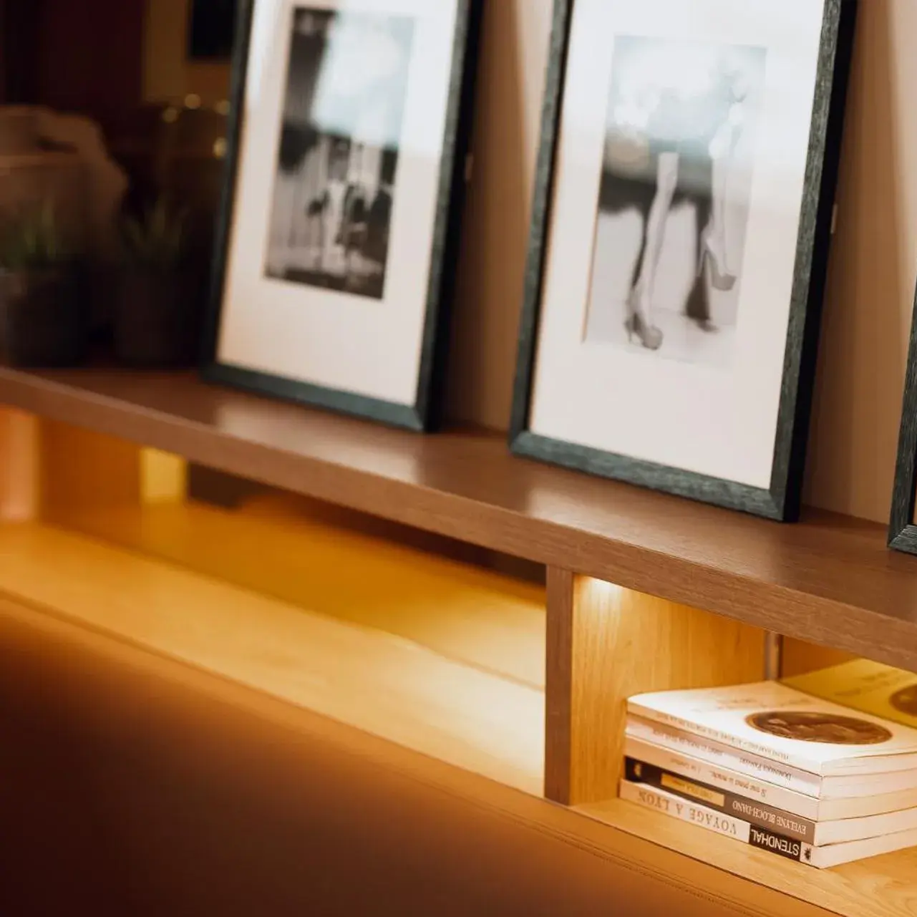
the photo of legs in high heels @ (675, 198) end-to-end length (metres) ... 0.19
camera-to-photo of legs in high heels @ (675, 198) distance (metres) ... 1.48
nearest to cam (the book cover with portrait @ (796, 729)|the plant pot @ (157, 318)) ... book cover with portrait
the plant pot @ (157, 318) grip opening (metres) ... 0.07
